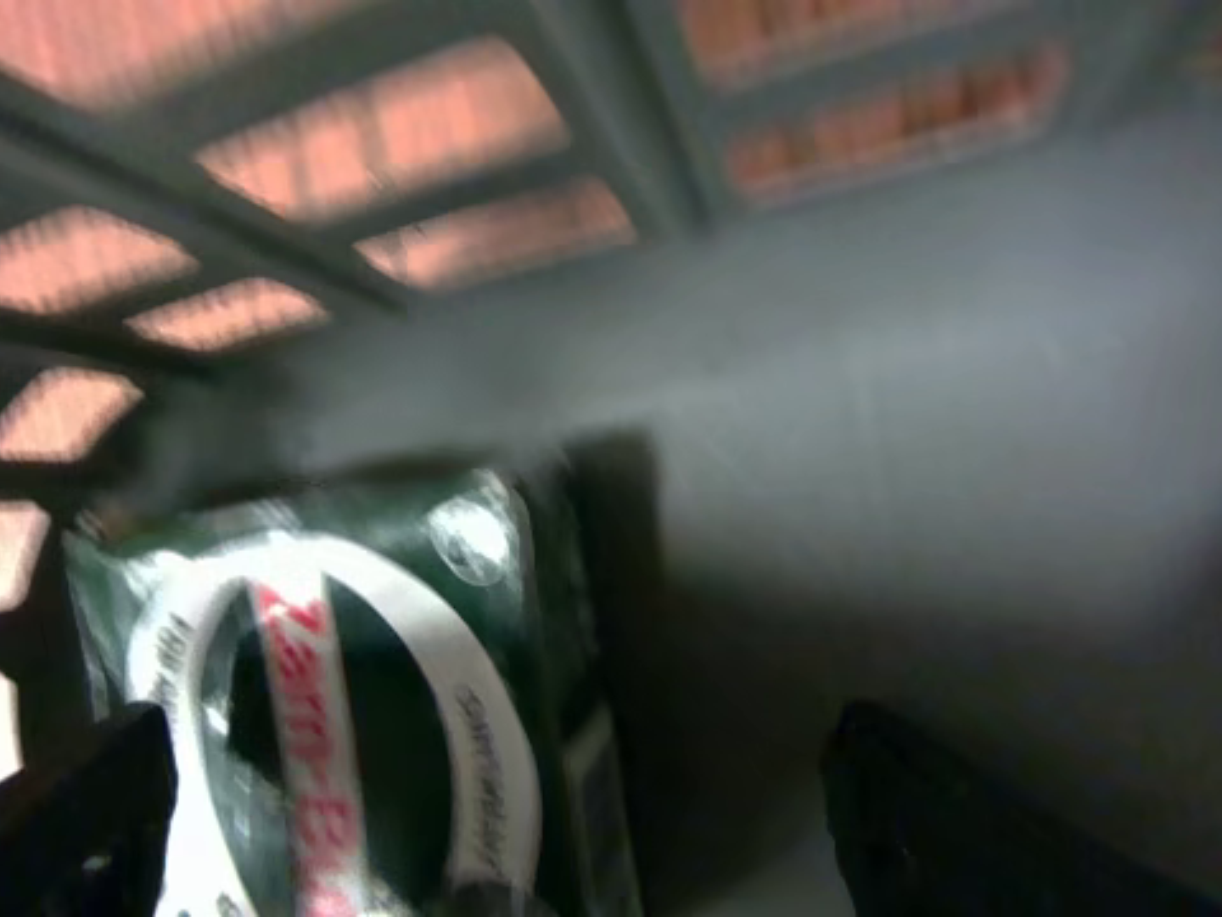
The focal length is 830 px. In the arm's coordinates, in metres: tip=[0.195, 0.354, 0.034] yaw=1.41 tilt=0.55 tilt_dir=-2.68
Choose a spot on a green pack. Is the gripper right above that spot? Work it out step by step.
Green pack: at (344, 622)
Going straight down, the gripper lands at: (487, 752)
Gap right in the image ~ -0.014 m
Gap up in the image ~ 0.016 m
Image right, in the arm's axes = (cos(yaw), sin(yaw)) = (cos(1.41), sin(1.41)) = (0.160, 0.987)
Image up, in the arm's axes = (-sin(yaw), cos(yaw)) = (-0.987, 0.160)
Move = gap right * image right + gap up * image up = -0.014 * (0.160, 0.987) + 0.016 * (-0.987, 0.160) = (-0.018, -0.011) m
Target = tip + move = (0.195, 0.354) + (-0.018, -0.011) = (0.177, 0.343) m
Distance to move = sqrt((-0.018)**2 + (-0.011)**2) = 0.021 m
Lined up (within 0.02 m)? 0.021 >= 0.02, so no
